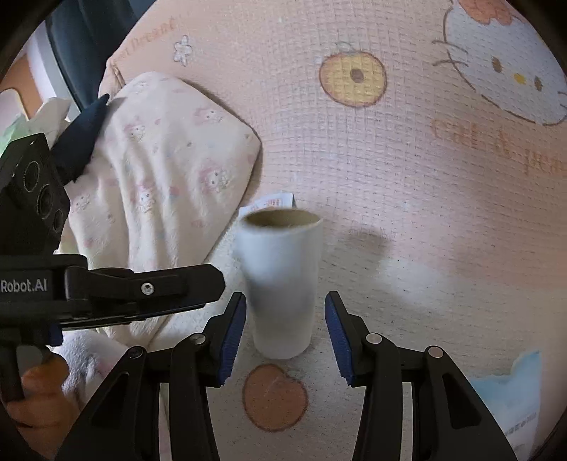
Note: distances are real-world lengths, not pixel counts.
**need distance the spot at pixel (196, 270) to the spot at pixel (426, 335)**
Around 17.0 centimeters.

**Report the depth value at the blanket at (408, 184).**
Around 17.4 centimeters.

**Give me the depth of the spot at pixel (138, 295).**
Around 7.2 centimeters.

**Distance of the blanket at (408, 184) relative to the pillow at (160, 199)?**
Around 26.4 centimeters.

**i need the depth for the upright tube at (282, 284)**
Around 11.4 centimeters.

